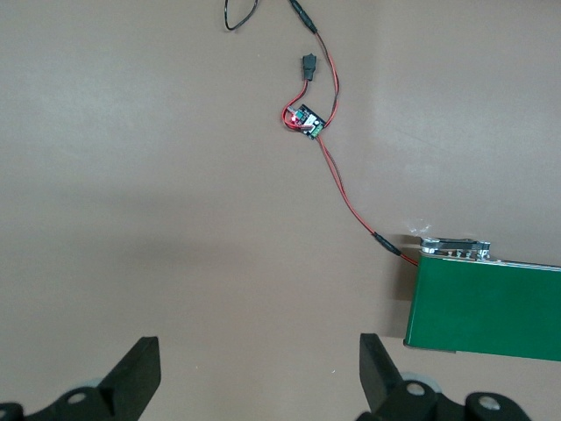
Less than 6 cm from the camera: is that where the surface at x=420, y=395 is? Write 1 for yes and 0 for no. 0
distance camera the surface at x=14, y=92 55.0 cm
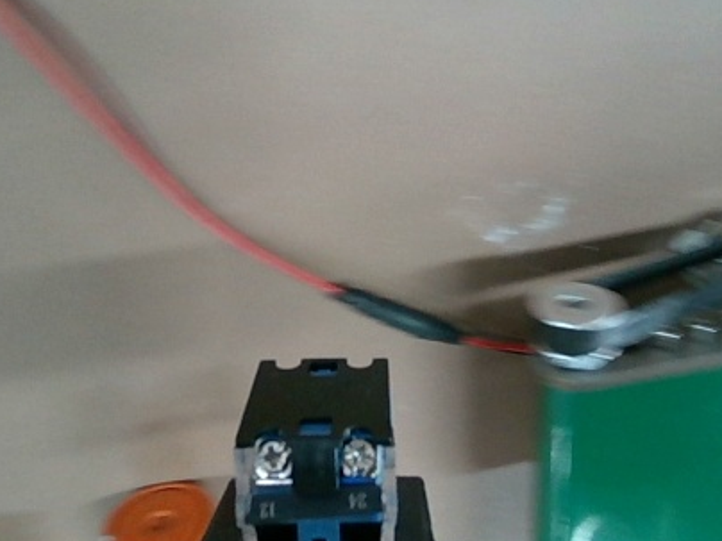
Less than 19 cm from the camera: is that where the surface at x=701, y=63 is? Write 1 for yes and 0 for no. 0
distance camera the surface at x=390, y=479 13.5 cm
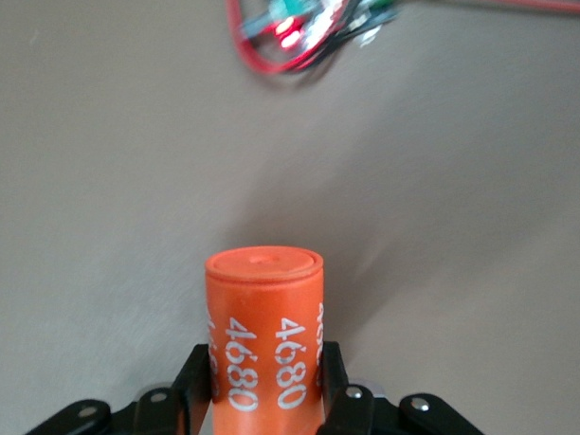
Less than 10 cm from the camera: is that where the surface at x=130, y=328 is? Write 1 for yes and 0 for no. 0
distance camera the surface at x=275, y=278 12.2 cm
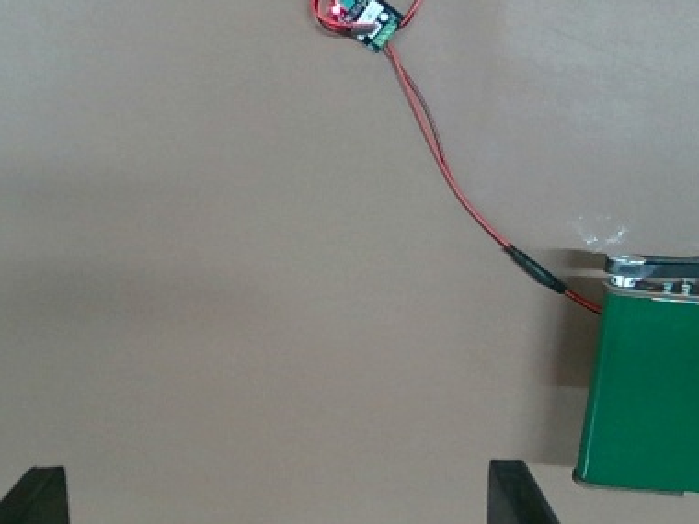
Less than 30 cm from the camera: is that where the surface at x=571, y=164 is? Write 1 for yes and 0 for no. 0
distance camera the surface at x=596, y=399 54.9 cm
